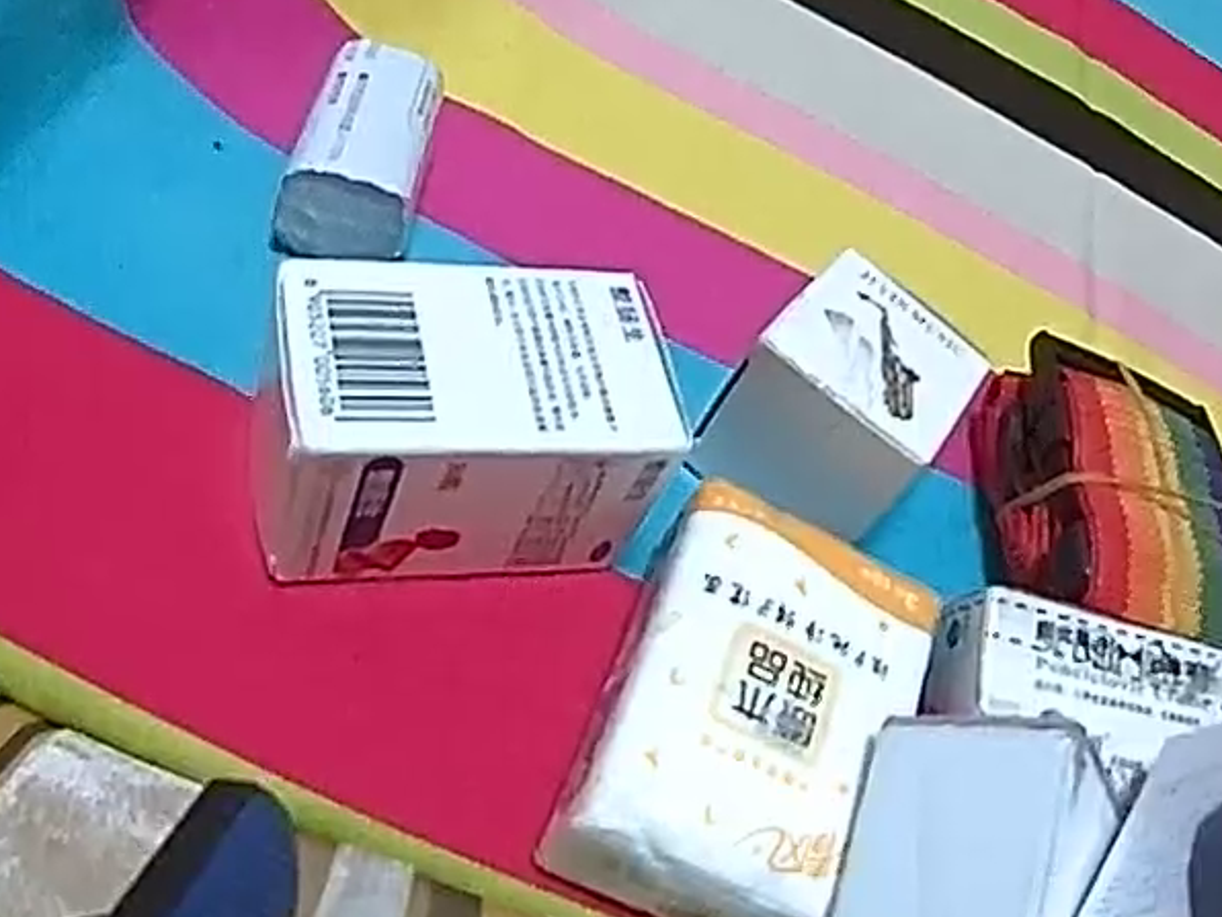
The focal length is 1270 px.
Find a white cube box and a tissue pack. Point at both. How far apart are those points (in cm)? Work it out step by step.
White cube box: pixel (853, 403), depth ≈ 23.8 cm
Tissue pack: pixel (745, 741), depth ≈ 20.1 cm
Offset across the image ≈ 6.0 cm
Depth offset = 23.8 − 20.1 = 3.7 cm
Total distance = √(offset across the image² + depth offset²) = √(6.0² + 3.7²) = 7.0 cm
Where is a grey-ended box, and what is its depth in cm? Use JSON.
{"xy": [361, 171], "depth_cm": 23.9}
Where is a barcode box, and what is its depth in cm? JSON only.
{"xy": [468, 413], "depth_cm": 19.8}
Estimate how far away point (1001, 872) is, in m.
0.18
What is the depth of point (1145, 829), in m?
0.19
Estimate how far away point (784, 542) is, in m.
0.23
